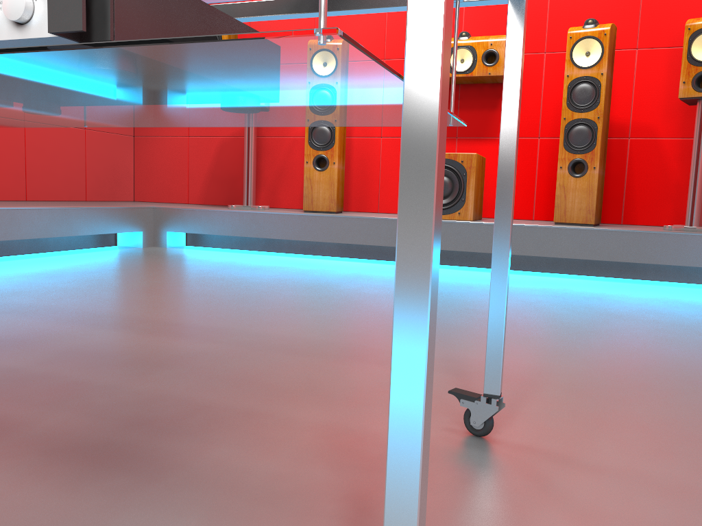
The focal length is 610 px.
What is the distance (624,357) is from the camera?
147cm

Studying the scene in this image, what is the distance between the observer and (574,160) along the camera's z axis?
313 centimetres

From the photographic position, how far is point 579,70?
3.09 m

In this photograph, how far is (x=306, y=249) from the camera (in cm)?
363

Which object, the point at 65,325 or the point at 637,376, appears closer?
the point at 637,376

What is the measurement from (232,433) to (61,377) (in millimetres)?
442

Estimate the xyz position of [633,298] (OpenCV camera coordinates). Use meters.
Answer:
(1.12, 0.14, 2.41)

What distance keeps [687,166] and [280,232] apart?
2324 millimetres

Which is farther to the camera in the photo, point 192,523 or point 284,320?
point 284,320

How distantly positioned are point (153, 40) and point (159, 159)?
174 inches

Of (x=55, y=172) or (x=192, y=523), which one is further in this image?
(x=55, y=172)

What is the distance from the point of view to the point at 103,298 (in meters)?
1.99

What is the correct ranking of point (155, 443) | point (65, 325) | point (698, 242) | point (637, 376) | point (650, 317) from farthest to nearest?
point (698, 242) → point (650, 317) → point (65, 325) → point (637, 376) → point (155, 443)

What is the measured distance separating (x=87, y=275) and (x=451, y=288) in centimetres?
148

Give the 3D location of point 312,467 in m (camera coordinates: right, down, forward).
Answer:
(-0.05, 0.28, 0.82)

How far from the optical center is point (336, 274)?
2802 millimetres

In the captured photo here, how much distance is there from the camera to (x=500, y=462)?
0.86m

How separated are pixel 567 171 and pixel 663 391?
2138 mm

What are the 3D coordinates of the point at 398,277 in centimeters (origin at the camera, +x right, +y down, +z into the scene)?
(3, 1, 40)

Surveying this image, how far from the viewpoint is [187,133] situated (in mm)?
4526

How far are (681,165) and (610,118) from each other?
18.5 inches

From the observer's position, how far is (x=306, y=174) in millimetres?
3615

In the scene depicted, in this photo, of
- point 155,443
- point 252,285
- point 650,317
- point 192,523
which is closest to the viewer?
point 192,523
